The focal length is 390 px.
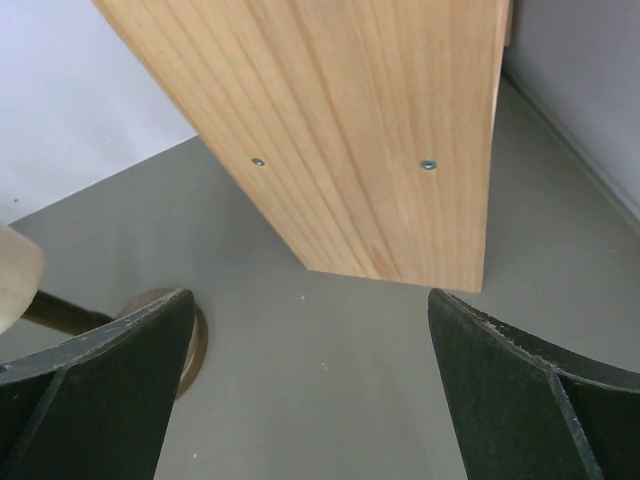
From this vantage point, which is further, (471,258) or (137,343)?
(471,258)

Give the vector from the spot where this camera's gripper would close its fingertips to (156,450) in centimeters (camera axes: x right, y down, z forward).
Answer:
(-4.5, 4.1, -3.4)

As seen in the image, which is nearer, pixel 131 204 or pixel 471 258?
pixel 471 258

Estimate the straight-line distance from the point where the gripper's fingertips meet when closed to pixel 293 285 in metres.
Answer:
0.331

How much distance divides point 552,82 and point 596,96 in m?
0.076

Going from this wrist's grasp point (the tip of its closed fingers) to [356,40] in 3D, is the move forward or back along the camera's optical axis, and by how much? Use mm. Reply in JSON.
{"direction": "forward", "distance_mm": 34}

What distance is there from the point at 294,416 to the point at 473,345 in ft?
1.111

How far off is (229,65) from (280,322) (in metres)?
0.308

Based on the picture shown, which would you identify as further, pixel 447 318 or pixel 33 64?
pixel 33 64

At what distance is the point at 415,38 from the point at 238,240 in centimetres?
40.7

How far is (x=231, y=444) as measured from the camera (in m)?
0.409

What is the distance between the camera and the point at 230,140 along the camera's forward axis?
11.11 inches

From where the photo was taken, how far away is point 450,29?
6.50 inches

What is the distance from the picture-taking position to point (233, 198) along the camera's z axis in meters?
0.581

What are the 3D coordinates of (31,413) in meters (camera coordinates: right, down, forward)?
(-0.048, 0.028, 0.064)

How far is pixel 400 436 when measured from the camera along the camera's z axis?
0.363 meters

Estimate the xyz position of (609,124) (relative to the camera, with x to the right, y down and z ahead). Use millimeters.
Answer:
(294, -121, 393)

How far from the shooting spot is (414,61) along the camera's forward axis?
0.603 ft

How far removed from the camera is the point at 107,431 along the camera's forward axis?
0.088 metres

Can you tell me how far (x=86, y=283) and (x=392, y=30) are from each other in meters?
0.595

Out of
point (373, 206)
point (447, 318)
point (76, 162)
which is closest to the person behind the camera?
point (447, 318)

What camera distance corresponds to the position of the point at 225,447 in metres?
0.410

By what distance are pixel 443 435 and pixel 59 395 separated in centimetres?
35.6

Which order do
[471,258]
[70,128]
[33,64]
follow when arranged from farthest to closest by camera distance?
[70,128] → [33,64] → [471,258]

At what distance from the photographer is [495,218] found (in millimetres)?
436

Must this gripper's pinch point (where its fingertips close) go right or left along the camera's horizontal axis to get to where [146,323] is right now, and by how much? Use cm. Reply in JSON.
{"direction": "left", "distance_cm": 4.4}

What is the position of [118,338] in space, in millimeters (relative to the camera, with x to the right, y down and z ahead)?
(-49, 23, 95)
